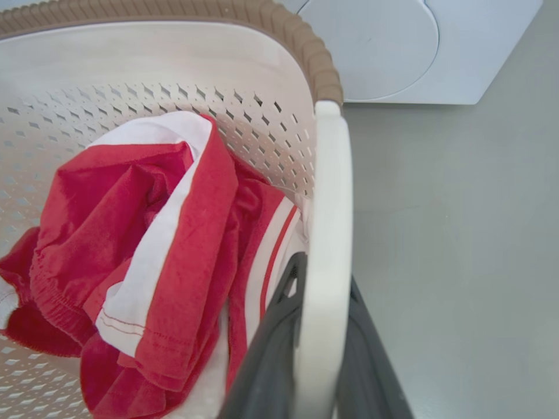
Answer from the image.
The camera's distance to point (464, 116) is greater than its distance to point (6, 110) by 35 mm.
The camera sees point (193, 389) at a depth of 177 mm.
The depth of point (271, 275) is 189 mm.
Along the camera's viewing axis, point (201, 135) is 190 mm out.
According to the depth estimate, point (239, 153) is 211 mm from the camera.
